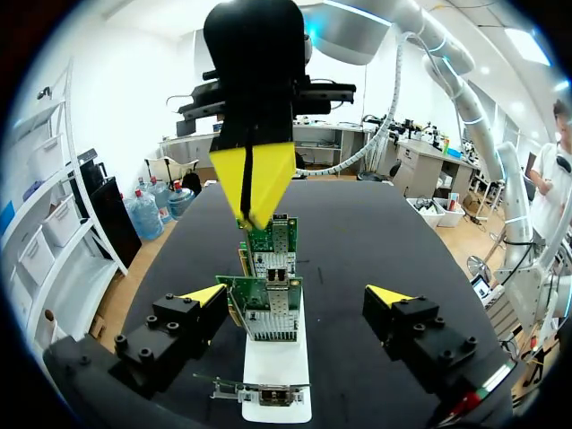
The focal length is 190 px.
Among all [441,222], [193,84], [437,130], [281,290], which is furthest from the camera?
[193,84]

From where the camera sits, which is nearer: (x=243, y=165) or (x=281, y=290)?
(x=243, y=165)

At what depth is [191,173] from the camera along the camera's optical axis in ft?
6.25

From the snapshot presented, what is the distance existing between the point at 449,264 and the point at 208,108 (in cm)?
50.4

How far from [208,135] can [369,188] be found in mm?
2192

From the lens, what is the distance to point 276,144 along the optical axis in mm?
100

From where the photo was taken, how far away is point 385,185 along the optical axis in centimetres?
63.2

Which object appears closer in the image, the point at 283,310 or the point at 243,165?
the point at 243,165

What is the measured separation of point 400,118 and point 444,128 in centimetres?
88.7

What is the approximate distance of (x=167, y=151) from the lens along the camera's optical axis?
2390 millimetres

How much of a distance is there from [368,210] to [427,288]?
0.27m

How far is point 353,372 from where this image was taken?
165 mm

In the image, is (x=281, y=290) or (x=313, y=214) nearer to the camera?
(x=281, y=290)

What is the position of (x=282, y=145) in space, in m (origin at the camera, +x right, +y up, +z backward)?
(-0.002, 0.038, -0.099)

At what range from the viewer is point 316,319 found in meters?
0.24

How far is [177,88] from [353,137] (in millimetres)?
3015

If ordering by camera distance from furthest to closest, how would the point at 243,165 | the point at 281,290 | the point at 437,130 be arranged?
1. the point at 437,130
2. the point at 281,290
3. the point at 243,165

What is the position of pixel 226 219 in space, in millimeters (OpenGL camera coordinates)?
(-149, -12, -455)

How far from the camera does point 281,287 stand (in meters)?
0.12

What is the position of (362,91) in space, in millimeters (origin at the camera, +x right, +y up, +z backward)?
(1165, 1923, -2313)

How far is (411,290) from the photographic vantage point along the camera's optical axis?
0.26 metres

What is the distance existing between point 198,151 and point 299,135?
1733mm

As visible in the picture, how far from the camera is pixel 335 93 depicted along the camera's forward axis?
4.73 inches
